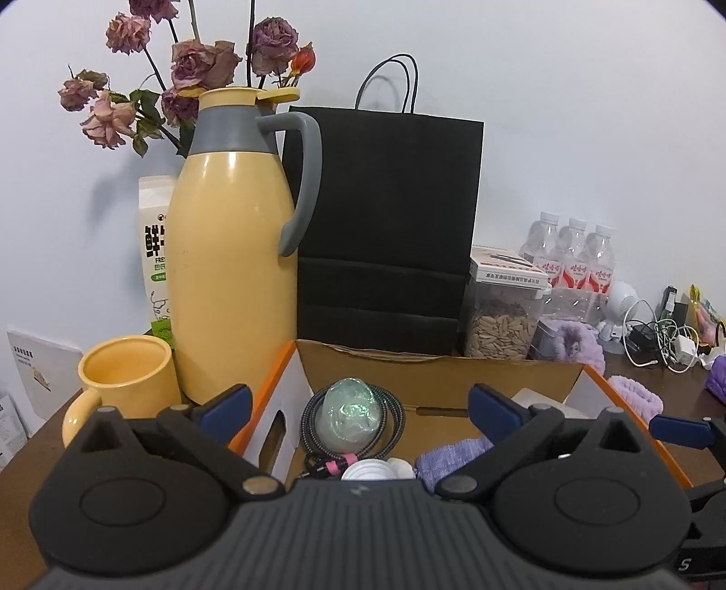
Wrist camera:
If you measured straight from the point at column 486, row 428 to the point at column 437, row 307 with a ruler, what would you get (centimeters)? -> 33.3
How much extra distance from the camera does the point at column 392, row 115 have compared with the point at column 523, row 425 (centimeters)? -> 28.5
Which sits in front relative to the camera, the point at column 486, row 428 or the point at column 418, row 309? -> point at column 486, row 428
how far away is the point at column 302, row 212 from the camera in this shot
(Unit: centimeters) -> 26.7
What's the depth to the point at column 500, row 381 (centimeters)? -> 33.0
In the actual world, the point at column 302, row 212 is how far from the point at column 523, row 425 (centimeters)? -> 22.9
